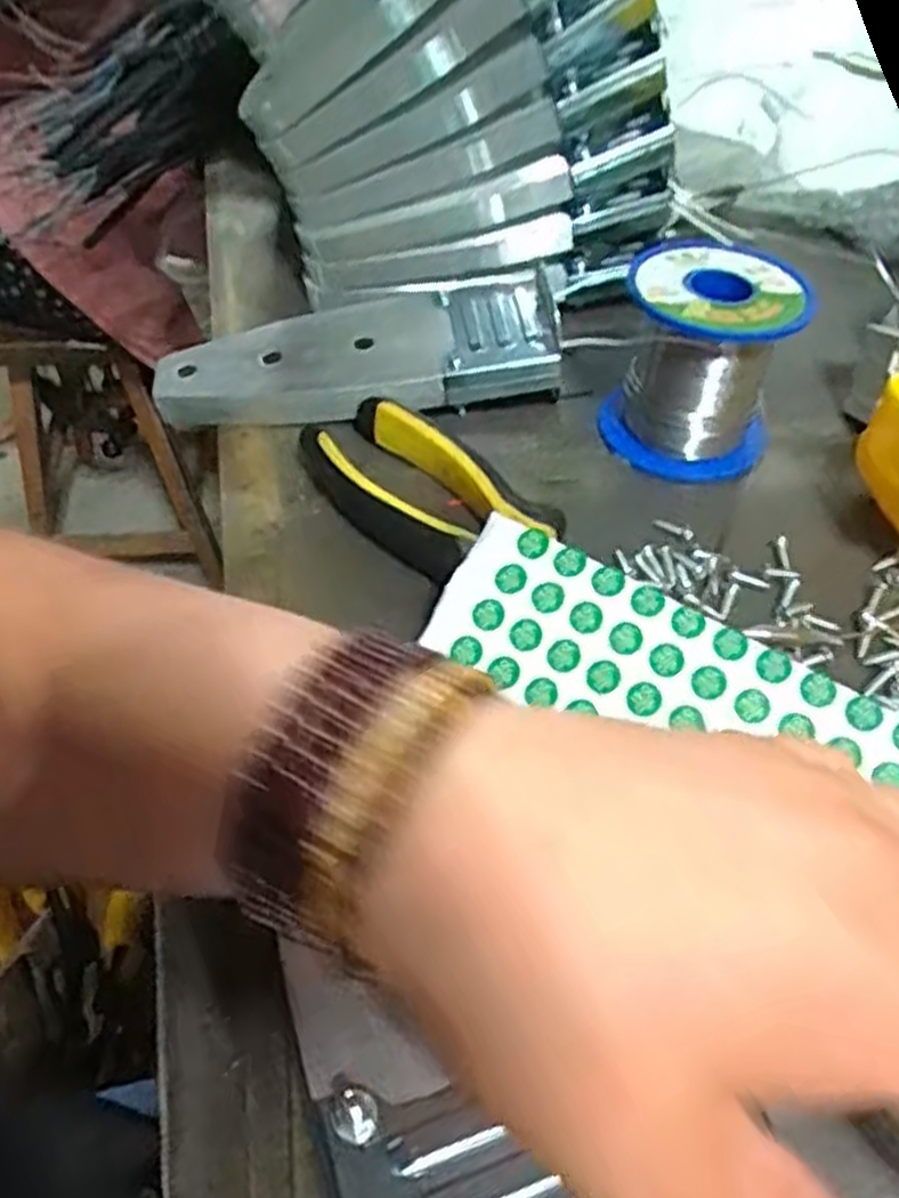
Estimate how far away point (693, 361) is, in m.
0.307
